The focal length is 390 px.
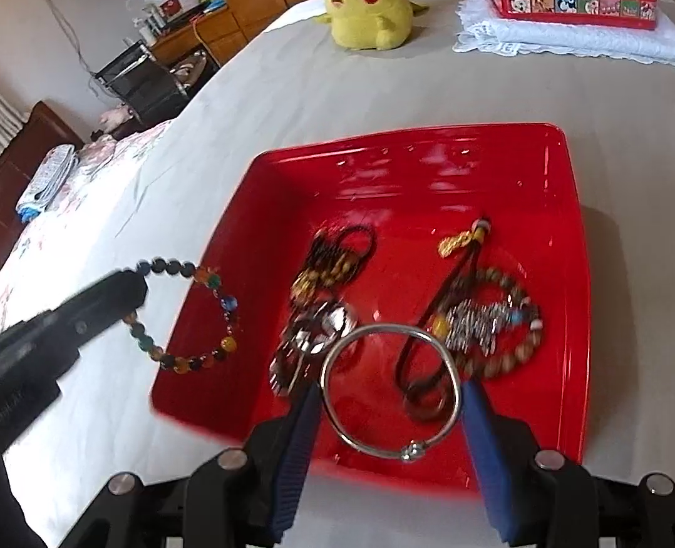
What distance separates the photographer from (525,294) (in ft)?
0.73

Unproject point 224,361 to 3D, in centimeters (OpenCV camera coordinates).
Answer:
(-9.1, 6.7, 29.0)

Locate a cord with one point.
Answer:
(454,243)

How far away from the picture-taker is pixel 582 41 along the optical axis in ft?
1.14

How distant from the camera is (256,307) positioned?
31.5 cm

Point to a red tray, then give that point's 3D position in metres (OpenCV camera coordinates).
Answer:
(423,136), at (0.061, -0.102, 0.264)

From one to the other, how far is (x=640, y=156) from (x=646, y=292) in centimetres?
14.5

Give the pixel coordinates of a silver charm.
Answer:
(486, 323)

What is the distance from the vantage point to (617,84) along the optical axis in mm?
309

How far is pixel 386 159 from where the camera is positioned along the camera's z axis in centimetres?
29.3

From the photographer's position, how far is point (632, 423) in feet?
0.52

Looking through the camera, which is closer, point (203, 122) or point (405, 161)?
point (405, 161)

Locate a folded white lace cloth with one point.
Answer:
[580,42]

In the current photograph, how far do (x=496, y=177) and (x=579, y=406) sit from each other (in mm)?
189

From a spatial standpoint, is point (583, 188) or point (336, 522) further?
point (583, 188)

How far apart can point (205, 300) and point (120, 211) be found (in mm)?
399

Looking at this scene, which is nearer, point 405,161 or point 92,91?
point 405,161

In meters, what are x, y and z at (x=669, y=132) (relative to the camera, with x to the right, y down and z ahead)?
(0.314, -0.147, 0.251)

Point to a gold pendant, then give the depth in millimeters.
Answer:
[329, 272], 298 millimeters

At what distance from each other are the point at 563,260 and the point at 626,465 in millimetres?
142

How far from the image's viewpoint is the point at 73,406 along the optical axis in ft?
1.19

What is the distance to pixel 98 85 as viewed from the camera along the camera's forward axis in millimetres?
2186

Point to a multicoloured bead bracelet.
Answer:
(226, 346)
